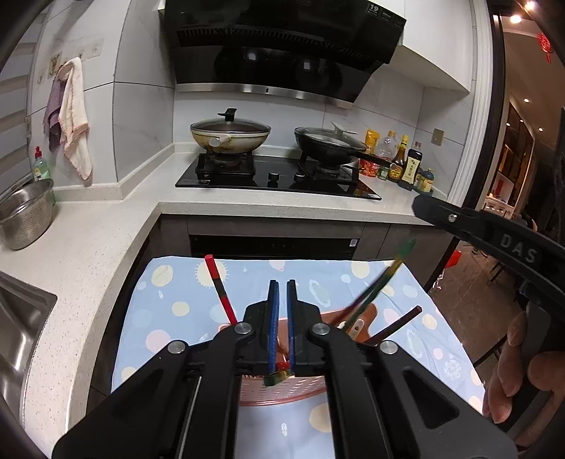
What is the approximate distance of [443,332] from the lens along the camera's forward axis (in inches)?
13.96

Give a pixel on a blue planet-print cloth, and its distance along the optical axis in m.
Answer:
[177, 293], 0.367 m

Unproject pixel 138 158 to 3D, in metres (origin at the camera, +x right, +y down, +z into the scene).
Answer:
(-0.507, -0.250, 0.614)

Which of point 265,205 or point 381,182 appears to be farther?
point 381,182

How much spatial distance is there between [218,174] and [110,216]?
0.417 metres

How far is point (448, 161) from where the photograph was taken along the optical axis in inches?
35.18

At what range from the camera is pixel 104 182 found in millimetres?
479

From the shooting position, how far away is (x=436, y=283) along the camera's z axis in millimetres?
1218

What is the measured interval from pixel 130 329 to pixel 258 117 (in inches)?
40.77

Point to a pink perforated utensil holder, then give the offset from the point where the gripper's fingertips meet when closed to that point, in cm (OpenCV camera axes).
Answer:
[283,390], offset (0.0, 14.8, 6.6)

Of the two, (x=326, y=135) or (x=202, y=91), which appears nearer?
(x=326, y=135)

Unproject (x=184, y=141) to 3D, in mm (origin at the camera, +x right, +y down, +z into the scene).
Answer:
(-513, -457, 990)

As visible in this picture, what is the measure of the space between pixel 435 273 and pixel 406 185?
0.552 metres

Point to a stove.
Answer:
[279,177]

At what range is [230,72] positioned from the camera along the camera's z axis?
0.763 m

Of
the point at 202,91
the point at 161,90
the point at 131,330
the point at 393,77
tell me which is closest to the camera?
the point at 131,330

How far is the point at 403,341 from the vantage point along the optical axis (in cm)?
33.7

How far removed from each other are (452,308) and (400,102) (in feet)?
5.549

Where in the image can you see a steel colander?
(27, 215)

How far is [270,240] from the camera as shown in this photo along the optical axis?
2.285ft

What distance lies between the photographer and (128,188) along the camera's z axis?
0.546m
